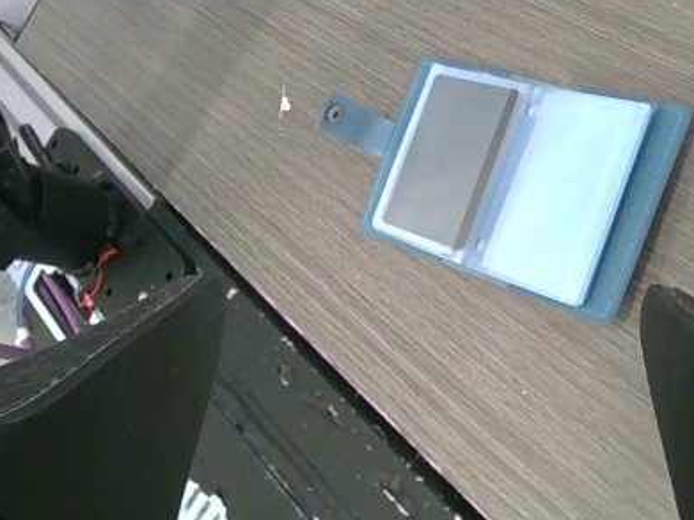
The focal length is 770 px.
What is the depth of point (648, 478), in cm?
32.5
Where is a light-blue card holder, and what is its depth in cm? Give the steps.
Location: (526, 165)
Opposite edges: (451, 264), (522, 78)
Size in the image = sqrt((522 - 451)^2 + (264 - 78)^2) = 199 px
Physical size ≈ 10.0 cm
Depth = focal length * physical size / size in the image = 770 * 10.0 / 199 = 38.7 cm
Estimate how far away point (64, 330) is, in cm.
54.2
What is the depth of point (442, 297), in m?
0.395
